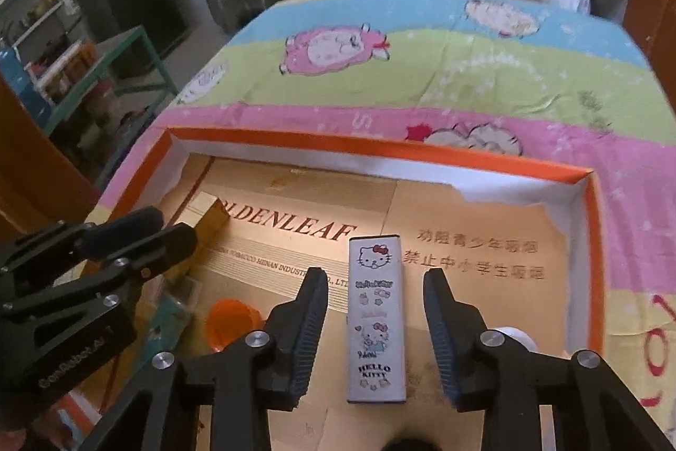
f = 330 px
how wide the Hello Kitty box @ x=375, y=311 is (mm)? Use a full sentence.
The real-world width of the Hello Kitty box @ x=375, y=311 is close to 25 mm.
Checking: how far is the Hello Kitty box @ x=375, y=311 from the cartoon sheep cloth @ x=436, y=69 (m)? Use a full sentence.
The estimated distance from the cartoon sheep cloth @ x=436, y=69 to the Hello Kitty box @ x=375, y=311 is 0.211 m.
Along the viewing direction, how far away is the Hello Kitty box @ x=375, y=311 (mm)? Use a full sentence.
The depth of the Hello Kitty box @ x=375, y=311 is 135 mm.
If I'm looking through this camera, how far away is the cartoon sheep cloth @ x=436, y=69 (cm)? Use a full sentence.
In camera coordinates, the cartoon sheep cloth @ x=436, y=69 has a depth of 26.4 cm.
